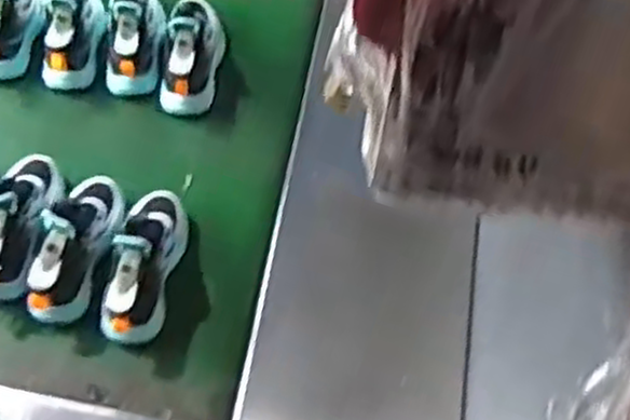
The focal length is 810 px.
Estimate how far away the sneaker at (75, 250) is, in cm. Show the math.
Opposite edges: (100, 175), (45, 325)
Real size across the line of sight: about 18.9 cm
Size in the image = sqrt((100 - 45)^2 + (325 - 175)^2) = 160 px
Distance from the camera = focal length * real size / size in the image = 810 * 18.9 / 160 = 95.7 cm
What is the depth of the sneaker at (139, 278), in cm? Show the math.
Opposite edges: (166, 190), (119, 345)
Real size across the line of sight: about 18.7 cm
Size in the image = sqrt((166 - 119)^2 + (345 - 190)^2) = 162 px
Distance from the camera = focal length * real size / size in the image = 810 * 18.7 / 162 = 93.5 cm
